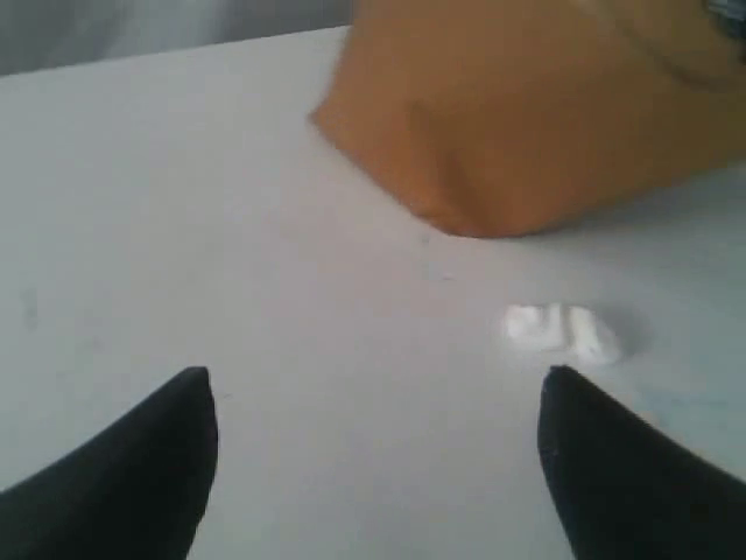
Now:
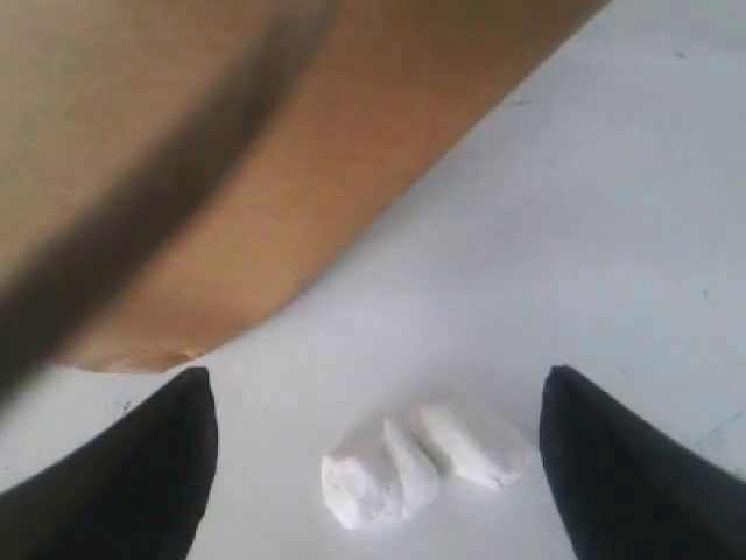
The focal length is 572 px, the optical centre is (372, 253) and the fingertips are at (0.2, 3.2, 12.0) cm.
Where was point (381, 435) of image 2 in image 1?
[548, 309]
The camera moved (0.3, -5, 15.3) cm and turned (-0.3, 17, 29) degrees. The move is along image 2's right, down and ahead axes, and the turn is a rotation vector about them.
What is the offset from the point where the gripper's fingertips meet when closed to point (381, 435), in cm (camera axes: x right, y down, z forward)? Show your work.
Same point in image 1: (548, 309)
Lens distortion: small
Corrected for the turn = (548, 309) rotated by (0.3, -17, -29) degrees = (384, 257)
Parallax in y = 257 - 435 = -178 px
Pixels from centre = 257 - 253 = 4 px
Depth = (focal length * move down - pixels from centre * move ahead) / parallax = (572 * (-5) - 4 * 15.3) / (-178) = (-2860 - 61.2) / (-178) = -2921.2 / (-178) = 16.4 cm
Right of the camera = (x - centre x) * depth / focal length = (381 - 372) * 16.4 / 572 = 0.3 cm
Down from the camera = (y - centre y) * depth / focal length = (435 - 253) * 16.4 / 572 = 5.2 cm
Offset = (right, down, depth) - fingertips = (0.3, 5.2, 16.4) - (0.2, 3.2, 12.0) = (0.1, 2.0, 4.4) cm
Would closing now pinch that exact spot? no
